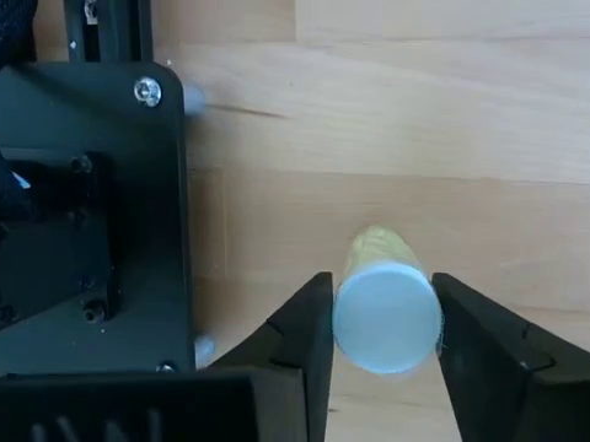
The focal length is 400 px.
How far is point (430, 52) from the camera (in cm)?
14.3
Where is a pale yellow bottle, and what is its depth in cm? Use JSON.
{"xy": [385, 312], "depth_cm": 9.2}
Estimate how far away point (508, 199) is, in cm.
14.6
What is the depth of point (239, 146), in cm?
16.3
